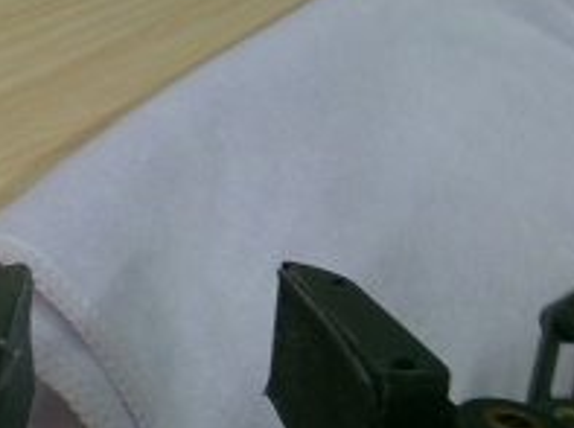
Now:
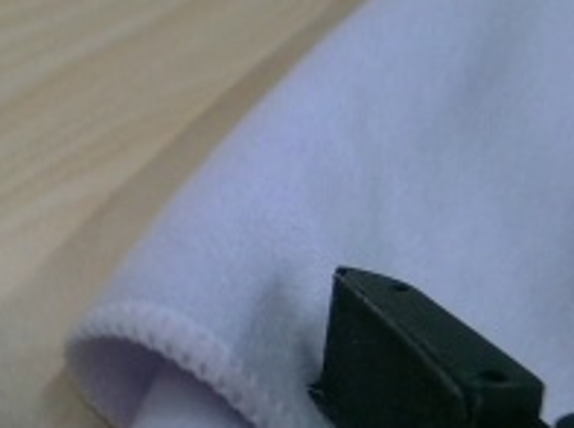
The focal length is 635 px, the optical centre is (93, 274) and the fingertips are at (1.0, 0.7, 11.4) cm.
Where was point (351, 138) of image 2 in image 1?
[200, 136]
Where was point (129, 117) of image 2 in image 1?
[41, 138]
